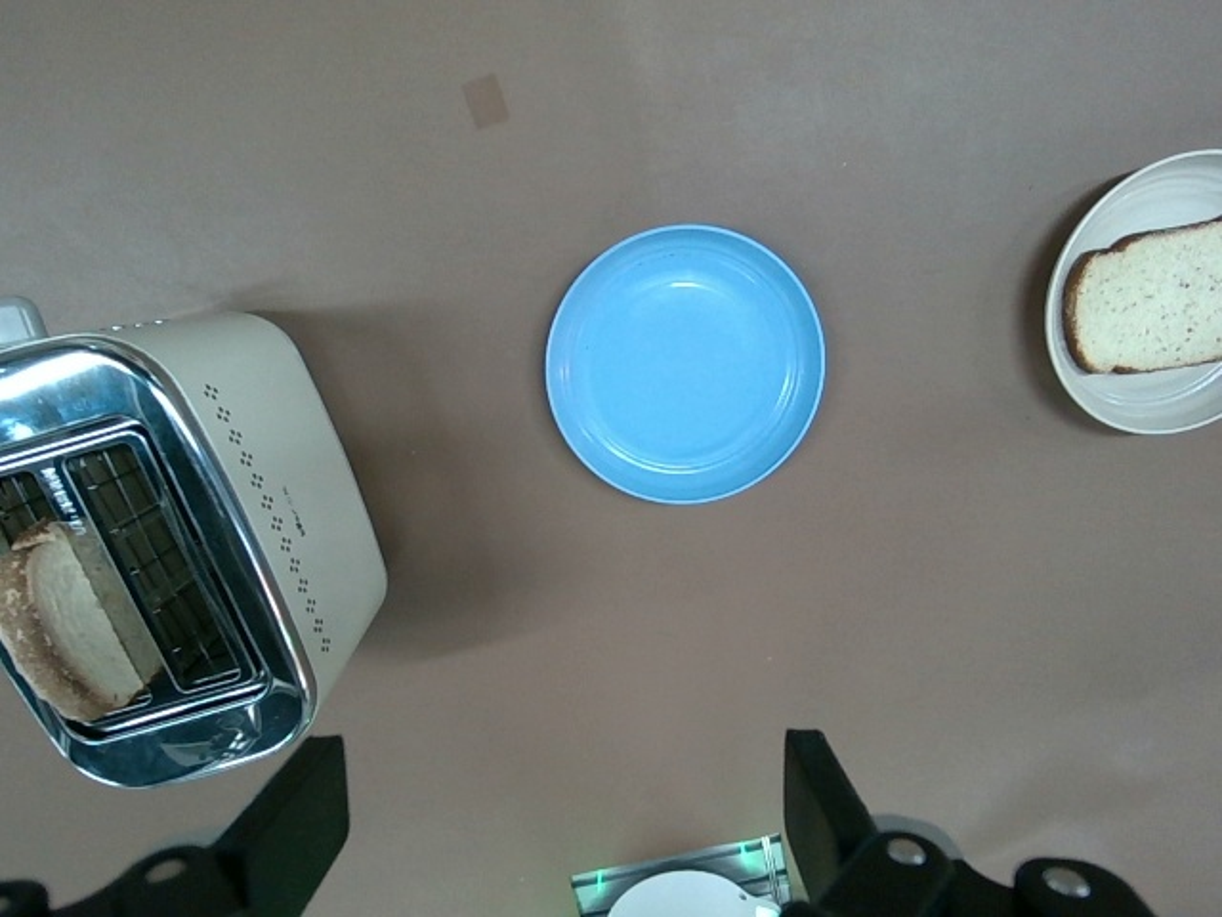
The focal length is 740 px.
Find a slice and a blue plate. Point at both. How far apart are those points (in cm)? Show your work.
Slice: at (1142, 297), depth ≈ 52.9 cm
Blue plate: at (684, 344), depth ≈ 53.5 cm
Difference across the image ≈ 33.3 cm
Depth difference = 53.5 - 52.9 = 0.6 cm
Straight-line distance = √(difference across the image² + depth difference²) = √(33.3² + 0.6²) = 33.3 cm
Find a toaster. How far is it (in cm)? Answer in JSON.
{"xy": [180, 438], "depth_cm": 36.4}
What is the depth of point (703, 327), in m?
0.531
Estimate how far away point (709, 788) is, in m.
0.652
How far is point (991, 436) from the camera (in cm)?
57.2
